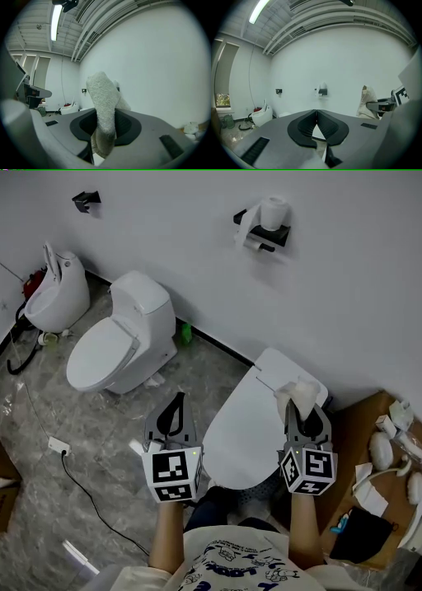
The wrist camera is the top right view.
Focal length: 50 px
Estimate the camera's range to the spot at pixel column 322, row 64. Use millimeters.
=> Approx. 840 mm.
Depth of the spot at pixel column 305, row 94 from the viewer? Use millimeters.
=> Approx. 916 mm.
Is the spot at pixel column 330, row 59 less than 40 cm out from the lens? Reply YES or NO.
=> NO.
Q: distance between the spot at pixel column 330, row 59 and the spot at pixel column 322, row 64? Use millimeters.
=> Approx. 167 mm.
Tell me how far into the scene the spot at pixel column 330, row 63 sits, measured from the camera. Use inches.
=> Approx. 31.2 in.
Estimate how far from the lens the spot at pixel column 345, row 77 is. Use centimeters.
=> Approx. 70.1 cm.
